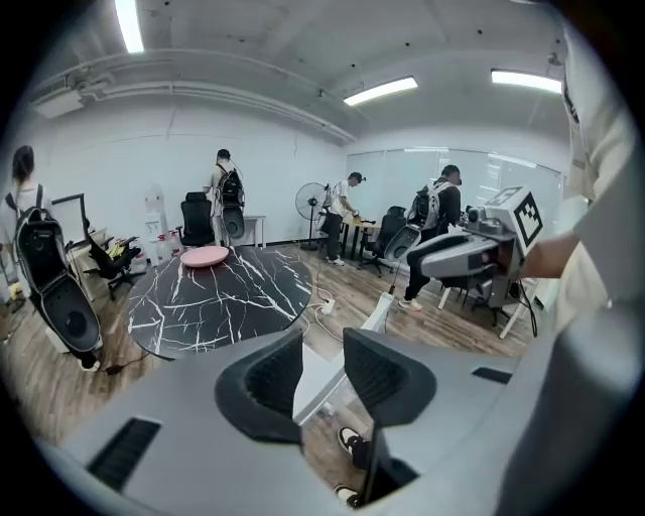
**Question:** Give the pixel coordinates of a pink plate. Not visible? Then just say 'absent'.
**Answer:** column 205, row 256

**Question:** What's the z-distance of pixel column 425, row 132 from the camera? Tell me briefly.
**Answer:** It's about 2.01 m away.

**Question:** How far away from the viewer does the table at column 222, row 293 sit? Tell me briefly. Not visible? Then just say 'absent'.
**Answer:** Depth: 0.47 m.

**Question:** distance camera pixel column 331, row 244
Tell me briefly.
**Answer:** Maybe 2.63 m.

